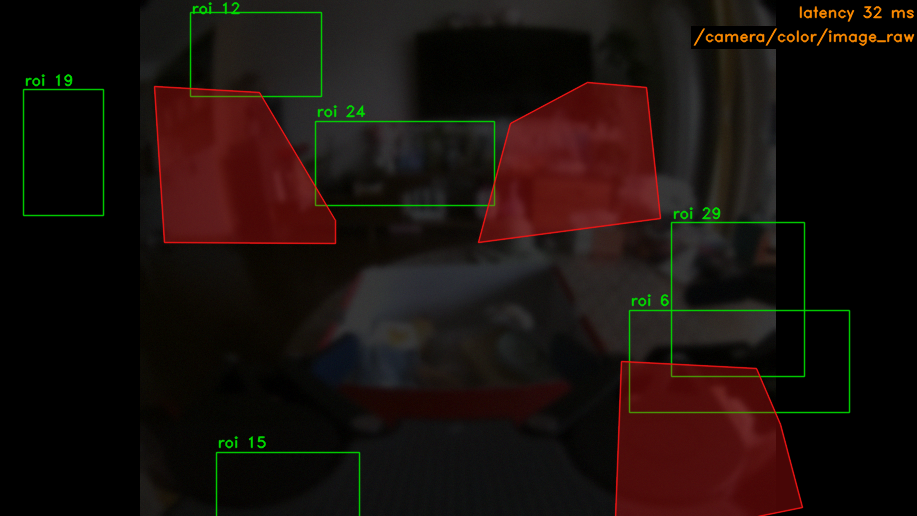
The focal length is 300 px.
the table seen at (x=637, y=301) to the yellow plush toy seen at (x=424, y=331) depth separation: 10.6 cm
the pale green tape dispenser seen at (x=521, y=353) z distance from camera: 31.1 cm
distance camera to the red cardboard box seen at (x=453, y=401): 22.5 cm
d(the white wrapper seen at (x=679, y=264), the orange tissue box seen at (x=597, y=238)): 22.7 cm
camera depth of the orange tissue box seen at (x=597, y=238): 65.5 cm
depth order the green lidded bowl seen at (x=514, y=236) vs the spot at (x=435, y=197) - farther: the spot at (x=435, y=197)
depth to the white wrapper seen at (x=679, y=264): 57.2 cm
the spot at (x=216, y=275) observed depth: 179.6 cm
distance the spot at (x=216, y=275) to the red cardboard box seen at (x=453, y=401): 244.6 cm
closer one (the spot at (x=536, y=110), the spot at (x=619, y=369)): the spot at (x=619, y=369)
